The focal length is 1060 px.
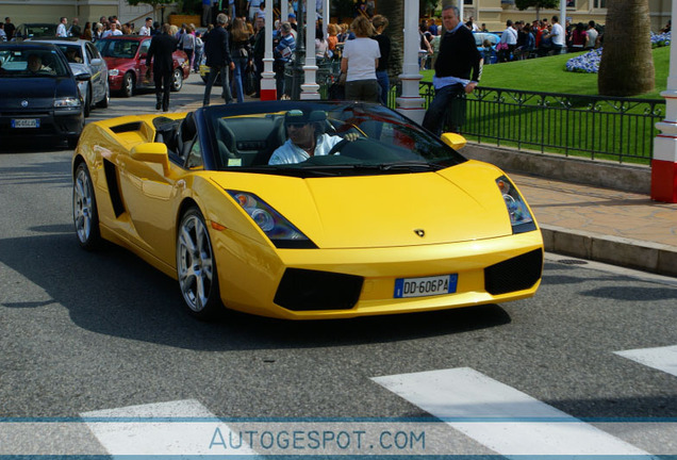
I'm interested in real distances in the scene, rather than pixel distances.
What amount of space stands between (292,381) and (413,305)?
936 millimetres

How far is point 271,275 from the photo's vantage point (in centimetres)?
555

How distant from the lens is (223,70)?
22.4 meters

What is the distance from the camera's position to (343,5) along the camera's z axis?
6775 centimetres

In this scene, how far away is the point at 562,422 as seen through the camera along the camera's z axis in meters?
4.45

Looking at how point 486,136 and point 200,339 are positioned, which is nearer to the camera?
point 200,339

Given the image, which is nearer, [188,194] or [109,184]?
[188,194]

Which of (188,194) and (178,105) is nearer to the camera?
(188,194)

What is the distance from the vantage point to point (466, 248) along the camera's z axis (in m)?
5.75

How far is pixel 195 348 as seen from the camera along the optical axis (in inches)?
223

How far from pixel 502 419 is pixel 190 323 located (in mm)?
2352

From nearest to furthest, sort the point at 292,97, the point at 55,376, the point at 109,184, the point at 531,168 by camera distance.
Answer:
the point at 55,376
the point at 109,184
the point at 531,168
the point at 292,97

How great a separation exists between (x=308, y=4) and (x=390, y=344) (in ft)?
53.4

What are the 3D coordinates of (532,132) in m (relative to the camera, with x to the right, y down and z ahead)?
(2.37, -1.19, 12.95)

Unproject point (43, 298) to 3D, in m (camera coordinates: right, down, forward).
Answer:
(-1.92, 0.45, 6.90)

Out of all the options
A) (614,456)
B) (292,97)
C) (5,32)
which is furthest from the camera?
(5,32)

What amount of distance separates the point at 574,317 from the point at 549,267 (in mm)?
1758

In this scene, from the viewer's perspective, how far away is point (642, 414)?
15.0 feet

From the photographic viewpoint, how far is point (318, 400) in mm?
4746

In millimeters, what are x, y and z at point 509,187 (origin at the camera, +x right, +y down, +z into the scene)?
(1047, -258, 6512)

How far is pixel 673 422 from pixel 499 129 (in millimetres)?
8947

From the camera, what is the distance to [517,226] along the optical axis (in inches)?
241

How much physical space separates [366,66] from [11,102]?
5.87 m
